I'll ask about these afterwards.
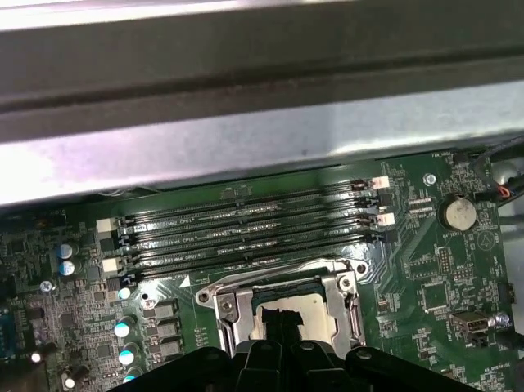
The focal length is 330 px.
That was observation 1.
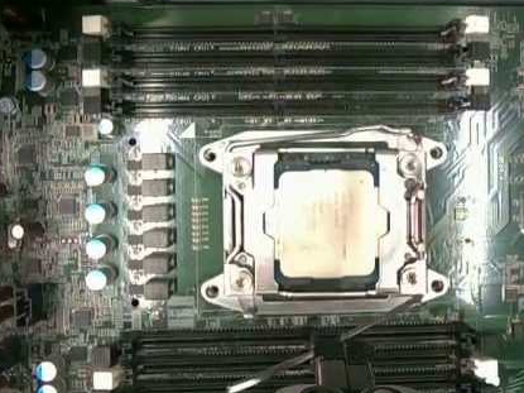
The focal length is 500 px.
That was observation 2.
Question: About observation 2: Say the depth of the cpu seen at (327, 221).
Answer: about 20.3 cm

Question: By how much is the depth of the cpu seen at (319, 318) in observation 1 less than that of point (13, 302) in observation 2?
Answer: 2.9 cm

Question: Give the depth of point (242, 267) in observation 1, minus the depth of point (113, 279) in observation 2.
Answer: -2.8 cm

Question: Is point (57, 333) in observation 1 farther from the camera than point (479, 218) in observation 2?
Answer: no

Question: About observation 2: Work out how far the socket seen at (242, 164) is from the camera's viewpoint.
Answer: about 20.5 cm

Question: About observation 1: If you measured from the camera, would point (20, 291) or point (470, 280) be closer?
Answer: point (20, 291)

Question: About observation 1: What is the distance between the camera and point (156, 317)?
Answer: about 17.8 cm

